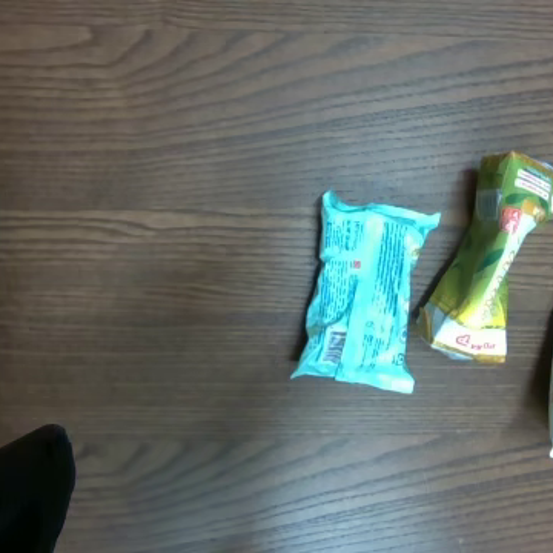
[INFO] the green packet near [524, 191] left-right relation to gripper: right
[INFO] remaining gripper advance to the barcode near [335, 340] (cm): 21
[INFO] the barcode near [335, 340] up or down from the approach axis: down
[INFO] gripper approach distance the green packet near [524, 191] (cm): 22
